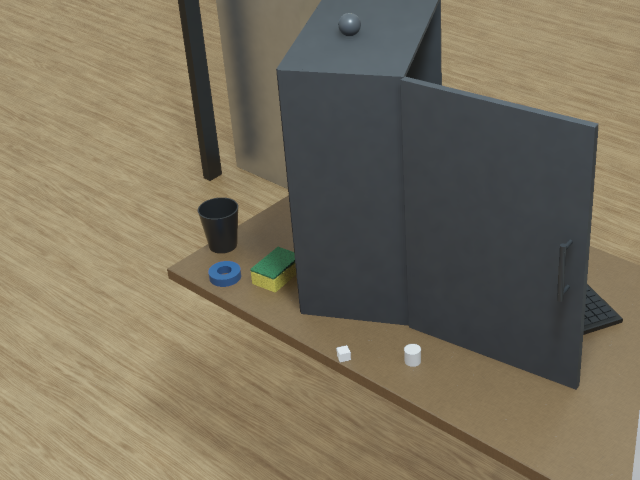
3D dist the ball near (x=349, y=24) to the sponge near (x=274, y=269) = 1.9 ft
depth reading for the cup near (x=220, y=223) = 8.3 ft
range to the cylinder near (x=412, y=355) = 7.3 ft
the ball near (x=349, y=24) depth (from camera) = 7.1 ft
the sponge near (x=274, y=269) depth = 8.1 ft
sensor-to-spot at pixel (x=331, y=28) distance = 7.3 ft
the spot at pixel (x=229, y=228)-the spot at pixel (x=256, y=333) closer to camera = the spot at pixel (x=229, y=228)
